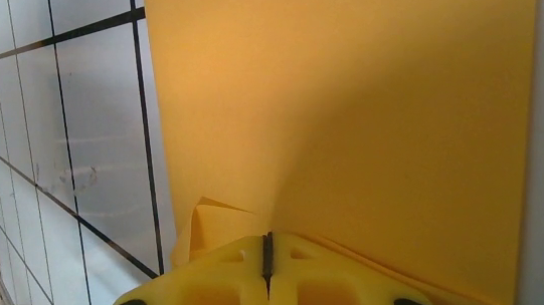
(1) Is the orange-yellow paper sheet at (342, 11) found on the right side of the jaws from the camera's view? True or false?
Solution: true
